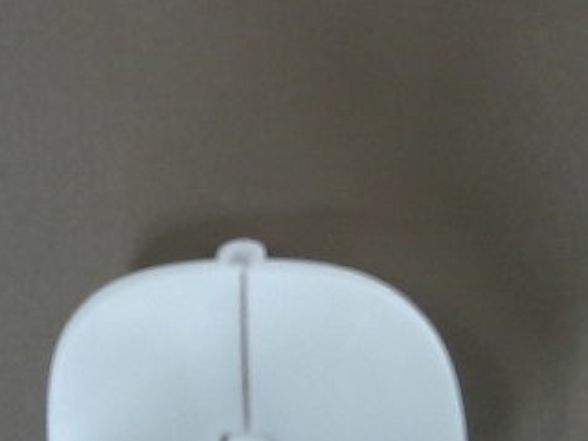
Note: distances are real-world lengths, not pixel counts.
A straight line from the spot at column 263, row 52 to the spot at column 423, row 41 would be 20 millimeters long.
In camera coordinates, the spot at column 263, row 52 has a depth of 108 millimeters.
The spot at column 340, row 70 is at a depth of 108 millimeters.
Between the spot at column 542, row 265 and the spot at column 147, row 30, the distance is 63 millimeters.
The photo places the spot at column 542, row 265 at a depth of 122 millimeters.
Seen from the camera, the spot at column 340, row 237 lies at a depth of 121 millimeters.
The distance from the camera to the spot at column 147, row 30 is 107 millimeters.
